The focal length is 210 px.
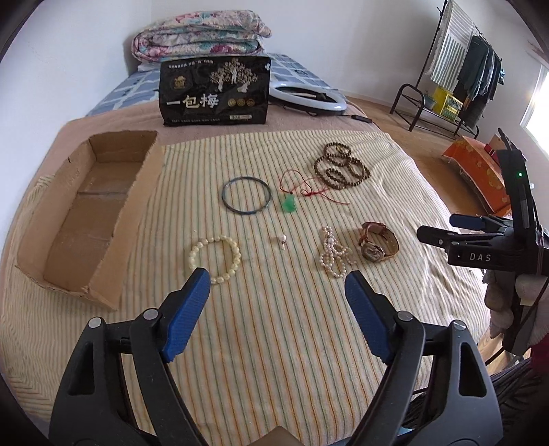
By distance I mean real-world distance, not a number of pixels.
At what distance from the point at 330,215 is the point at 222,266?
0.17 meters

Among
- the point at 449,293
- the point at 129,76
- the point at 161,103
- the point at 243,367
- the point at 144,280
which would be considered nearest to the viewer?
the point at 243,367

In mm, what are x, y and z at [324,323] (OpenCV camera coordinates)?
(53, 116, 203)

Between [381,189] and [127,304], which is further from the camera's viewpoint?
[381,189]

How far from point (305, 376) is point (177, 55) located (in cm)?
129.4

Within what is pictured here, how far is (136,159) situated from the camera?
30.0 centimetres

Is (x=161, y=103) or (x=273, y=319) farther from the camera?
(x=161, y=103)

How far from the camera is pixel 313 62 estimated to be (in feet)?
4.61

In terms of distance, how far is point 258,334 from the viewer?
0.19 m

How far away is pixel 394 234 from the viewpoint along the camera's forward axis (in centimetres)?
29.3

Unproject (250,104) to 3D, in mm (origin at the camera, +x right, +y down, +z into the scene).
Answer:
(-51, -234, 397)

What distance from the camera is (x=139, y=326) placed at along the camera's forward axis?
61 millimetres

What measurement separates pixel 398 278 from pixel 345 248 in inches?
3.68

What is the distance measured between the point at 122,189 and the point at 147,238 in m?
0.10

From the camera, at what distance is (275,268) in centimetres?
23.7

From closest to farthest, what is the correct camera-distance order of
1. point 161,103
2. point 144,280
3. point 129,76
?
point 144,280, point 161,103, point 129,76

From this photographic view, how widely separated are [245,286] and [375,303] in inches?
6.44

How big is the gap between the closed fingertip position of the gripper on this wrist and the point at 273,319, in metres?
0.10

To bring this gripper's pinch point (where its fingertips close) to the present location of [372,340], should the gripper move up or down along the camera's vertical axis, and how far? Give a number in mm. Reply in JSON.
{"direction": "down", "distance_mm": 18}

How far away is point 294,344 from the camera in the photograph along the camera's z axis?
18.7 cm

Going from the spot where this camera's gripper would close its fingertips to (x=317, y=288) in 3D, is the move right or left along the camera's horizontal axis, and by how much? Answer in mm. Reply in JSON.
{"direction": "right", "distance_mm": 48}

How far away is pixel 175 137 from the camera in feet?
1.23

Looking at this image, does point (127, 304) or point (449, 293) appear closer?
point (127, 304)

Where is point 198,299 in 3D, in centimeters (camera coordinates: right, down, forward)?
(-3.8, 4.1, 9.4)

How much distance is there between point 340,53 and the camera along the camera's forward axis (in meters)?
1.34

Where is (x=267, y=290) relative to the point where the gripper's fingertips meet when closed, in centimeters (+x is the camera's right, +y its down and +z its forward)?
(-0.8, 4.5, 8.9)

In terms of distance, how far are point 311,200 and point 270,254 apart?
108 millimetres
